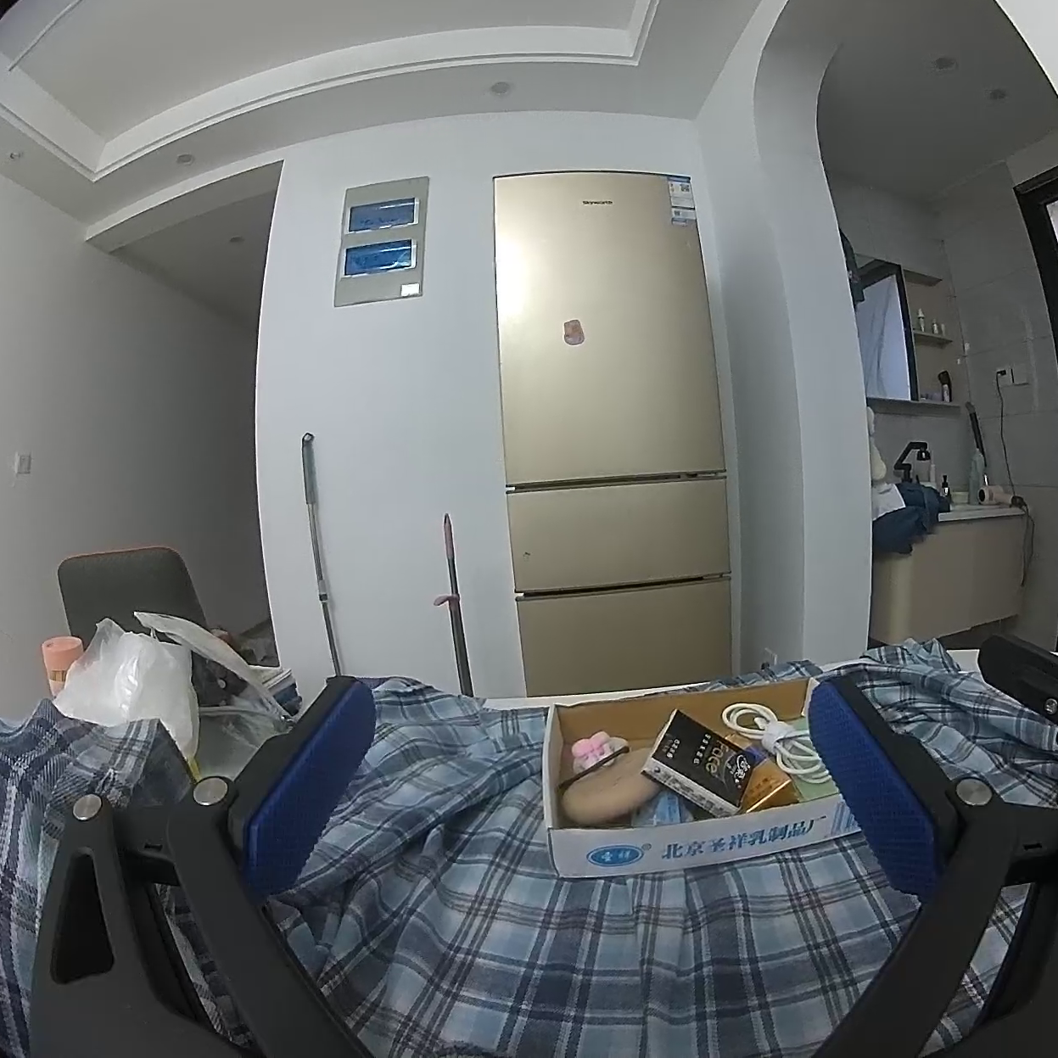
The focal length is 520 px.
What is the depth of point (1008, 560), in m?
1.409
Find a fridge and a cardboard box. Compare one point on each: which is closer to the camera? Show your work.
Fridge: pixel (610, 400), depth ~ 117.2 cm
Cardboard box: pixel (582, 853), depth ~ 24.9 cm
Depths: 24.9 < 117.2
Closer: cardboard box
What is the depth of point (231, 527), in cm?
297.8
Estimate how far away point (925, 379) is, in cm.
179.2
